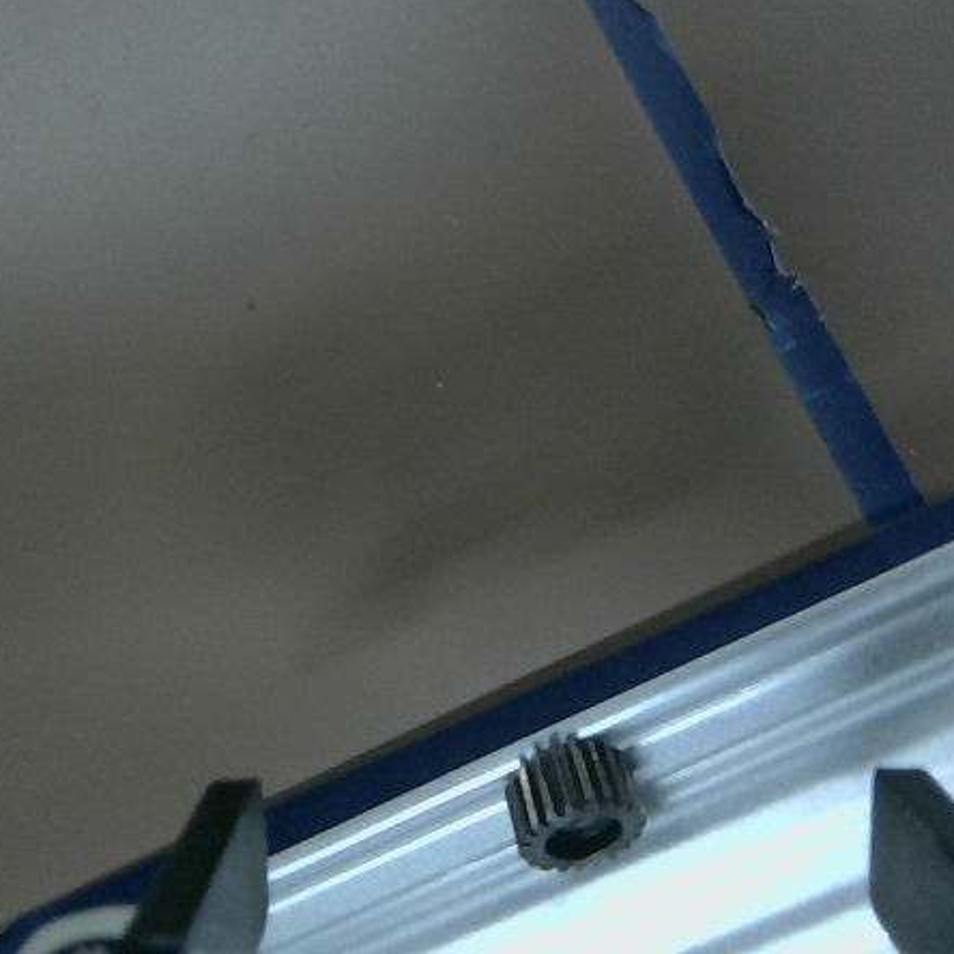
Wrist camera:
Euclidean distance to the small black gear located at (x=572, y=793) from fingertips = 0.2 centimeters
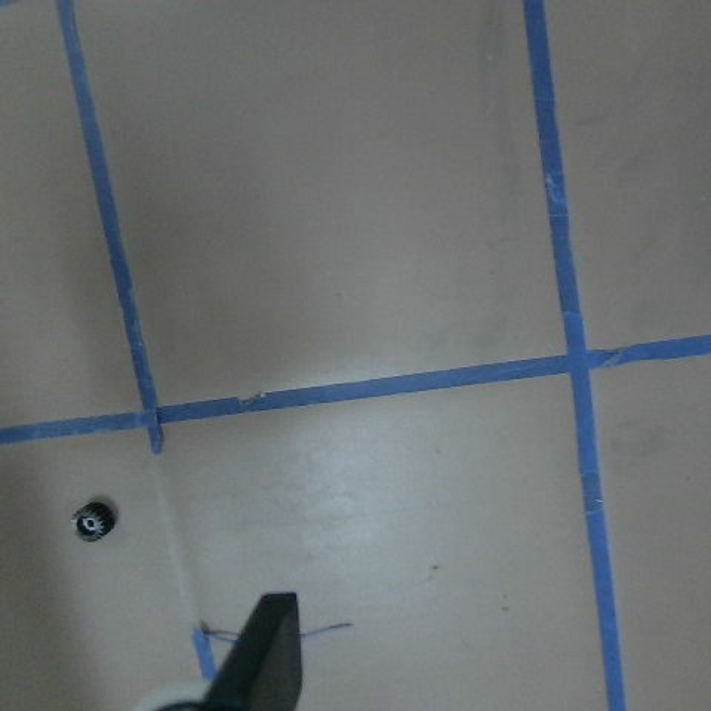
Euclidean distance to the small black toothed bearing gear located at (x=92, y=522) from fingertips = 34.5 centimeters
